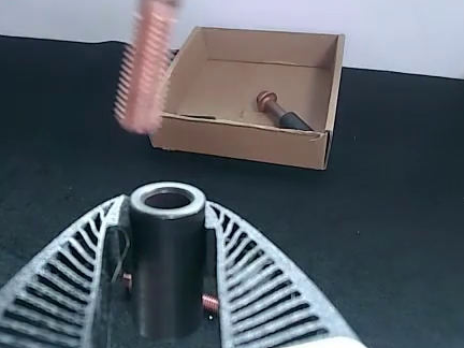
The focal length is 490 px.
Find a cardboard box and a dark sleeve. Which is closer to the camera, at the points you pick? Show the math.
Cardboard box: pixel (252, 86), depth ≈ 50.4 cm
Dark sleeve: pixel (168, 263), depth ≈ 12.3 cm
Comparison: 12.3 < 50.4
Closer to the camera: dark sleeve
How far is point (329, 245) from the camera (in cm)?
35.7
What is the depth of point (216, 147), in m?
0.43
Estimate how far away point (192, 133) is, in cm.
43.0
